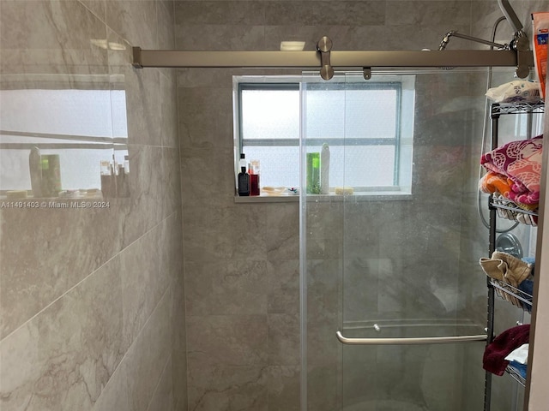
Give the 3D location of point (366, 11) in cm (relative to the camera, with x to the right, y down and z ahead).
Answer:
(45, -96, 202)

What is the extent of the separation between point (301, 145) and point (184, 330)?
124 cm

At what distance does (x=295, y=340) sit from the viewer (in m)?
2.24

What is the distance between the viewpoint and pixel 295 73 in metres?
2.10

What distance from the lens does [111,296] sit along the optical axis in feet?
3.60

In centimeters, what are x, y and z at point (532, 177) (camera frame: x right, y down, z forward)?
(69, -7, 110)

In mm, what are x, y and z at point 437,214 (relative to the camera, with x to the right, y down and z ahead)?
(640, 35, 1608)

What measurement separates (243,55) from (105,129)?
1.50 feet

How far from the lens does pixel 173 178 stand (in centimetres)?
196

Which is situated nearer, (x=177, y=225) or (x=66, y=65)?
(x=66, y=65)

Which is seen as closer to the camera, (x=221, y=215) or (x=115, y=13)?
(x=115, y=13)

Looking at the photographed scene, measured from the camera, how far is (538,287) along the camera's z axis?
592 mm

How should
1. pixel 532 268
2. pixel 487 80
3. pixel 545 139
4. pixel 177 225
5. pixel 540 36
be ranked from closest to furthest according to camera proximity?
1. pixel 545 139
2. pixel 540 36
3. pixel 532 268
4. pixel 487 80
5. pixel 177 225

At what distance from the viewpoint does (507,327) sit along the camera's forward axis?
1611 millimetres

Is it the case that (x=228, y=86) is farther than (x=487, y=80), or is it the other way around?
(x=228, y=86)

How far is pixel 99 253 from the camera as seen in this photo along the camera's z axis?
1.03 meters

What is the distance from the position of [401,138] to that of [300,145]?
0.38 metres

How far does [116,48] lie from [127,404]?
104cm

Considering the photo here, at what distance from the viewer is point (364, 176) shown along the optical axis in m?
1.56

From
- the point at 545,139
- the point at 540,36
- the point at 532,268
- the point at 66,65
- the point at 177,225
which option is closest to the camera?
the point at 545,139

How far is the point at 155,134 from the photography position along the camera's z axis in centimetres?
162

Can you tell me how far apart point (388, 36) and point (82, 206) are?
1.72m

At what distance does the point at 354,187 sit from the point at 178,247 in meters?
0.96
